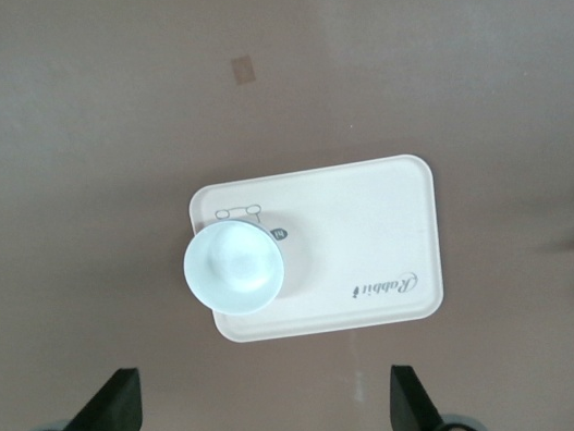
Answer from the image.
Input: Estimate, in the real 3D scene, the distance from the tray at pixel (378, 232) to the bowl at pixel (232, 268). Answer in mm. Just the number.
Output: 194
Input: So how far away from us is the spot at pixel (368, 173) in this picture? Answer in mm. Just the number.
Output: 524
Input: Please report the distance between the lens and the spot at pixel (129, 222). Answer in mm. Just the number.
Output: 560
Input: Calculate the distance from the spot at pixel (368, 173) to the spot at pixel (302, 159). Answer in mm. Just the number.
Output: 84
Input: Please report the distance between the lens and the bowl at pixel (232, 268). Answer in mm. Just the number.
Output: 549
Input: I want to know how far the spot at pixel (36, 137) is from the spot at pixel (469, 86). Answer in mm. Just the number.
Output: 541
